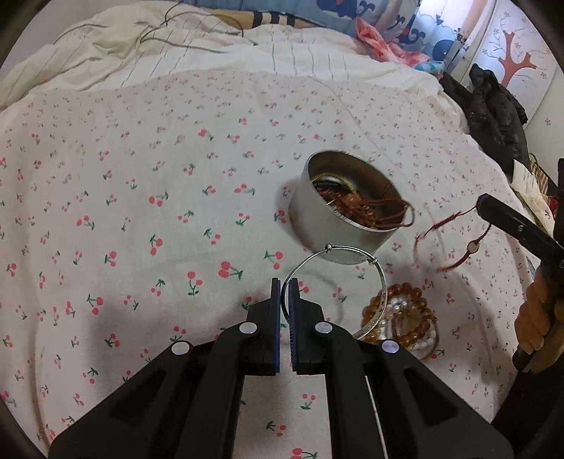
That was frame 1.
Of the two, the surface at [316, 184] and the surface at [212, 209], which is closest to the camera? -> the surface at [212, 209]
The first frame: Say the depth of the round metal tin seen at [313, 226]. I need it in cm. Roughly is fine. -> ~17 centimeters
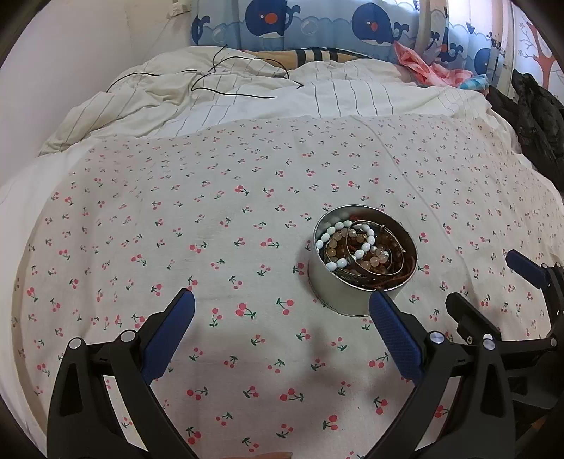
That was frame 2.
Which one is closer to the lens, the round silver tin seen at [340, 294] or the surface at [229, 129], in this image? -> the round silver tin seen at [340, 294]
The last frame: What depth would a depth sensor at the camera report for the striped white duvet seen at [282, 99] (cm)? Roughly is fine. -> ~48 centimeters
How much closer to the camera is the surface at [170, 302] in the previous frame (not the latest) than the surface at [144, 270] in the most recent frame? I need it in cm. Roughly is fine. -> 7 centimeters
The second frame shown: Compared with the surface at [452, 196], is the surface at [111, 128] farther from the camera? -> yes
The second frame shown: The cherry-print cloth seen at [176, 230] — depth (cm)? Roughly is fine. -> ~24 centimeters
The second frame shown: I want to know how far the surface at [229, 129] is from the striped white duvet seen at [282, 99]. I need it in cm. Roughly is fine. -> ~18 centimeters
